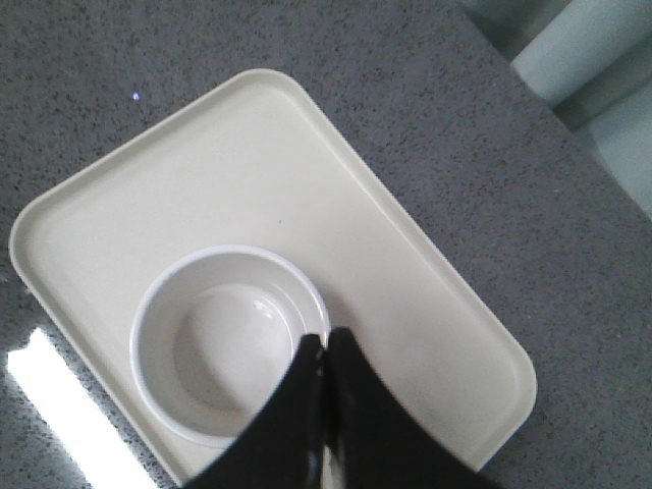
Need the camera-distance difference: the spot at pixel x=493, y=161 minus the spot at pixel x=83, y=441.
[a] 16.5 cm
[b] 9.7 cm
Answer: b
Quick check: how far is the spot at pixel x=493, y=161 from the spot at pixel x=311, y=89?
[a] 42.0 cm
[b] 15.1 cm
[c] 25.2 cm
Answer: b
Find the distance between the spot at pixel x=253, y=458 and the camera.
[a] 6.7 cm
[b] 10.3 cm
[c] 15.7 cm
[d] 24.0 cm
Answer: a
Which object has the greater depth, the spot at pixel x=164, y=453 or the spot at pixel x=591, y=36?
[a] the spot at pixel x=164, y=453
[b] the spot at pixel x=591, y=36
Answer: b
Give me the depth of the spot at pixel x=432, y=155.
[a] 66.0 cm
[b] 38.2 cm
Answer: b
